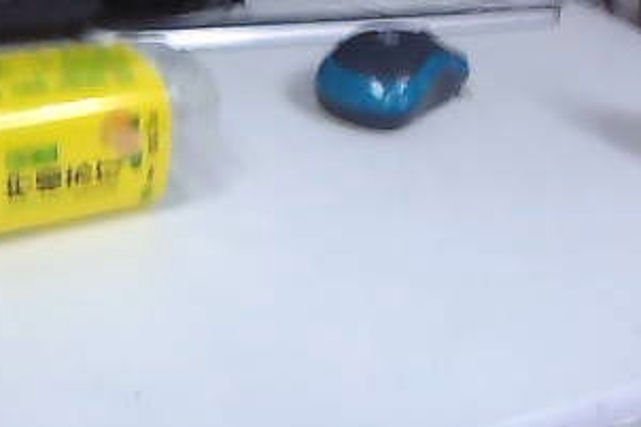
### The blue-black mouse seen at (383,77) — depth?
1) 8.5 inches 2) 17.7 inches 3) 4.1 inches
2

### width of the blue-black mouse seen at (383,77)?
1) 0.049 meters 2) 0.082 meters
1

